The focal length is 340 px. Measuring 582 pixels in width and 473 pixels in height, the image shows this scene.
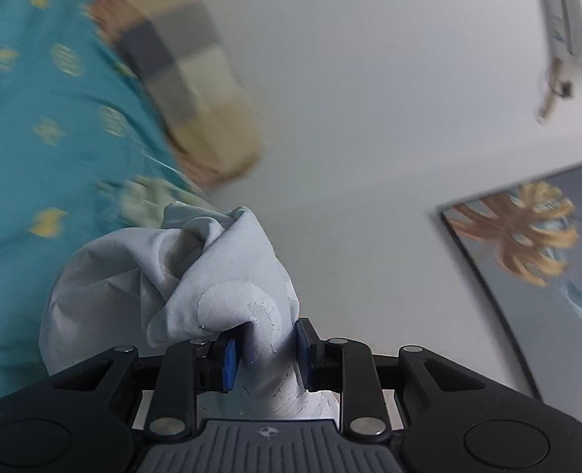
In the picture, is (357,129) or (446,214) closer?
(446,214)

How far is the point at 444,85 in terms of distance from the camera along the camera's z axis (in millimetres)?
1179

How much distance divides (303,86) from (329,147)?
27.5 centimetres

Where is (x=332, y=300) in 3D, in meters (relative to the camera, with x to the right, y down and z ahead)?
(0.126, 0.193, 1.026)

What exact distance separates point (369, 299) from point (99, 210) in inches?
29.83

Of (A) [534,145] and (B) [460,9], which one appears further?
(A) [534,145]

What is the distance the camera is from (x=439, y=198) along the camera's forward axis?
1.232m

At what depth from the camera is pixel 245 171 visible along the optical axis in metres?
1.186

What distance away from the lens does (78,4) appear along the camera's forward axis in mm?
548

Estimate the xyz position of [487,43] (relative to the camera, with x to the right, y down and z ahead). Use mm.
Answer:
(806, -778, 1060)

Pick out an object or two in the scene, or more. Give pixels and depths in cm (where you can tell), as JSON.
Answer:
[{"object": "white wall", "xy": [380, 86], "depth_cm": 118.3}, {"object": "white garment", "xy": [192, 288]}, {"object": "checked pillow", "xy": [183, 63], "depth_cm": 84.0}]

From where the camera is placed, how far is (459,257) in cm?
98.0

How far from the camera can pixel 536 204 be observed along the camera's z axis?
0.996m

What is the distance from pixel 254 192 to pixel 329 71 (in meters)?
0.580

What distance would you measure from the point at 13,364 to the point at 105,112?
1.785ft

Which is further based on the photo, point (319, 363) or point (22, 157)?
point (22, 157)

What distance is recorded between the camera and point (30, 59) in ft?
1.343

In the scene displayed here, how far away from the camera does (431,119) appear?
1.271m
